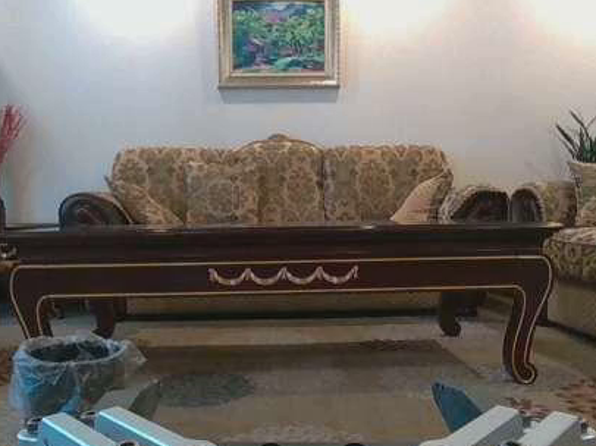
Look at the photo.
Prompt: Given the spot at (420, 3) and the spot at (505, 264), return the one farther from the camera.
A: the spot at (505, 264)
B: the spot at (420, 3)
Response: B

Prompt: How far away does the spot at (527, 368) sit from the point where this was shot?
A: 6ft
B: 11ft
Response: A

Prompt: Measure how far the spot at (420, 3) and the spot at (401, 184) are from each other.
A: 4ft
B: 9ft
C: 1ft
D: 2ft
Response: A

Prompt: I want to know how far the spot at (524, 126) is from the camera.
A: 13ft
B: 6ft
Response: A

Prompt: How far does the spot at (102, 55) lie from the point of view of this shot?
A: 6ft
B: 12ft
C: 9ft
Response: B

